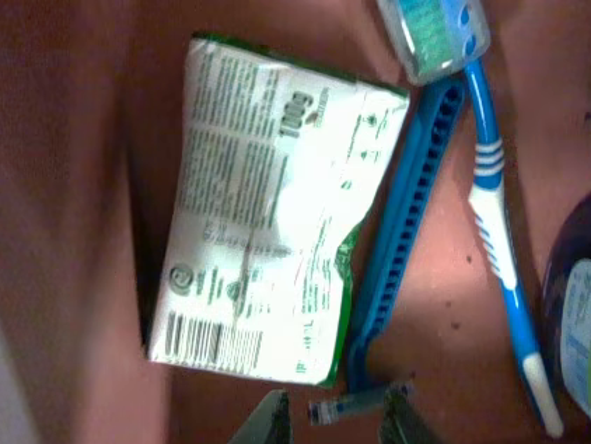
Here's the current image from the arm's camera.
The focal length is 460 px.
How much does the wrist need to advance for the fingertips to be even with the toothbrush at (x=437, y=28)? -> About 6.4 centimeters
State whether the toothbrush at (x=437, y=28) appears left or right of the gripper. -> Right
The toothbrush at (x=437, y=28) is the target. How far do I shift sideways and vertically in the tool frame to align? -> Right 2.7 centimeters / up 7.3 centimeters
